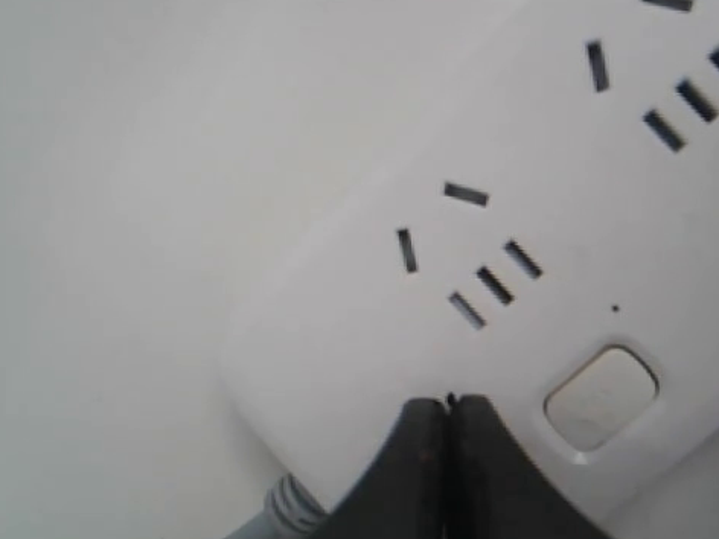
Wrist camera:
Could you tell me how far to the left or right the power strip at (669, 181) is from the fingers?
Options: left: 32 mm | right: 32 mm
right: 32 mm
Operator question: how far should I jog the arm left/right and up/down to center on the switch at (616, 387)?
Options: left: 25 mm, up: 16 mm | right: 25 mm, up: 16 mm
right: 25 mm, up: 16 mm
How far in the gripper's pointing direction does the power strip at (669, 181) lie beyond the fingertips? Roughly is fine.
8 mm.
